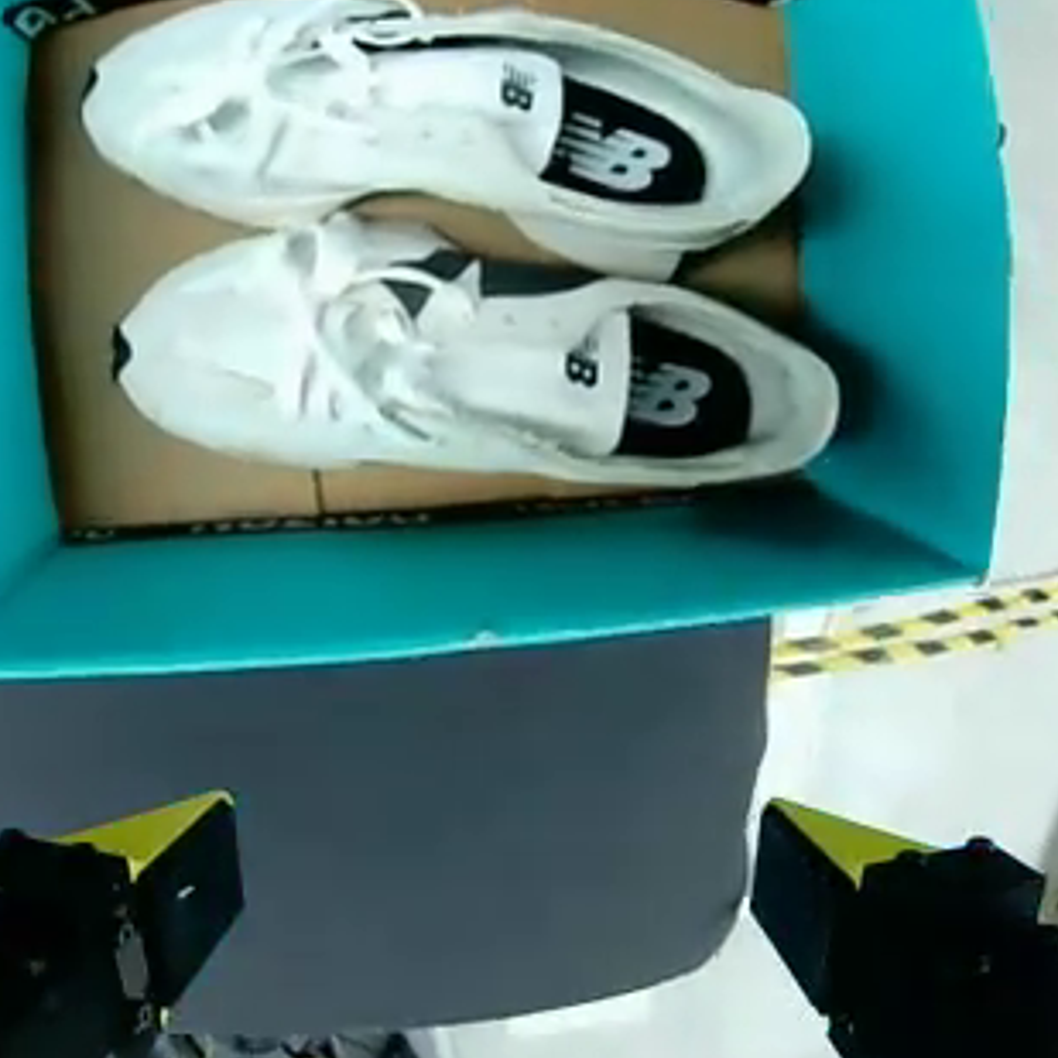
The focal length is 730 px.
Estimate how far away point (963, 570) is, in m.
0.242
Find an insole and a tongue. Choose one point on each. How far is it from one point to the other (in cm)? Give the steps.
Insole: at (689, 405), depth: about 30.9 cm
Tongue: at (559, 395), depth: about 24.2 cm
Gap across the image: about 6.4 cm
Depth gap = 30.9 - 24.2 = 6.7 cm
Total distance = sqrt(gap across the image^2 + depth gap^2) = sqrt(6.4^2 + 6.7^2) = 9.3 cm
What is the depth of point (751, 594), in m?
0.232
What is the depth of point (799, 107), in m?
0.302
